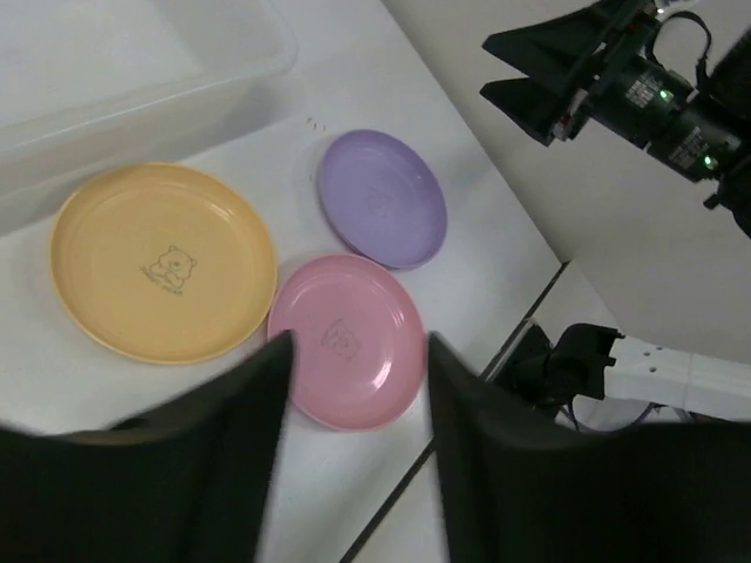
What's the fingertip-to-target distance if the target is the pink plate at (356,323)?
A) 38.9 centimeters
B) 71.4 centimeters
A)
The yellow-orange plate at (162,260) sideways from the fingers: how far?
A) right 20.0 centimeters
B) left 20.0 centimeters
B)
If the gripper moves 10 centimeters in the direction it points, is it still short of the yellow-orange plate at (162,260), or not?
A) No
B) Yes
B)
